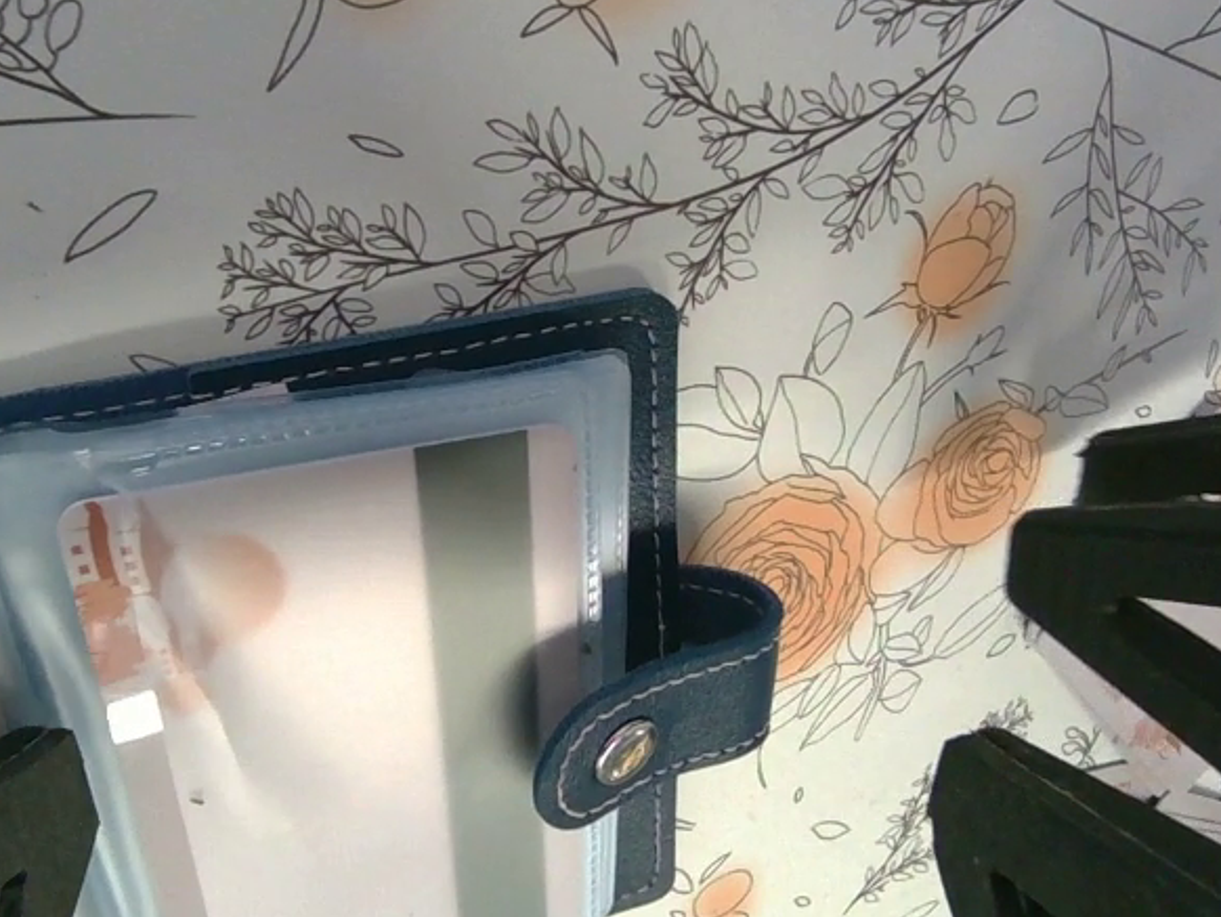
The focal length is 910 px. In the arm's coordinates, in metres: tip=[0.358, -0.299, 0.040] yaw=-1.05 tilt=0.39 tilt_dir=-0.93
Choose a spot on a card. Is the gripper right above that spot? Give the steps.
Card: at (317, 641)
Spot straight below the gripper: (463, 688)
Gap right in the image ≈ -0.016 m
Gap up in the image ≈ 0.010 m
Image right, in the arm's axes = (cos(yaw), sin(yaw)) = (cos(-1.05), sin(-1.05)) = (0.498, -0.867)
Image up, in the arm's axes = (-sin(yaw), cos(yaw)) = (0.867, 0.498)
Move = gap right * image right + gap up * image up = -0.016 * (0.498, -0.867) + 0.010 * (0.867, 0.498) = (0.001, 0.019) m
Target = tip + move = (0.358, -0.299) + (0.001, 0.019) = (0.359, -0.280) m
Length of the move = sqrt(0.001^2 + 0.019^2) = 0.019 m
Lined up (within 0.02 m)? 0.019 < 0.02, so yes
